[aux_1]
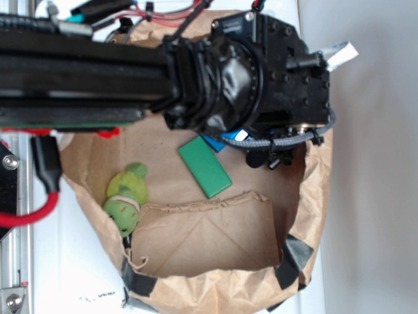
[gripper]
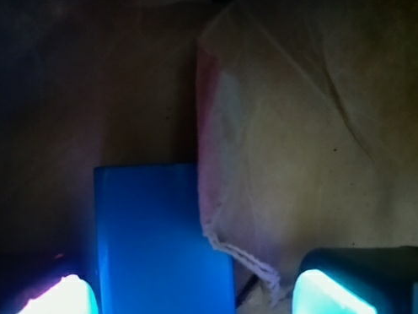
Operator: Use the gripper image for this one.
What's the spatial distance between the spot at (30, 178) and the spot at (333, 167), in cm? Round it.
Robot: 12cm
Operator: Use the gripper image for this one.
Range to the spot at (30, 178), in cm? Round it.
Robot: 10cm
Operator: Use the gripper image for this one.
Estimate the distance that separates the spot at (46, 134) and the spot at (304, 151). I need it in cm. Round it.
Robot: 10cm
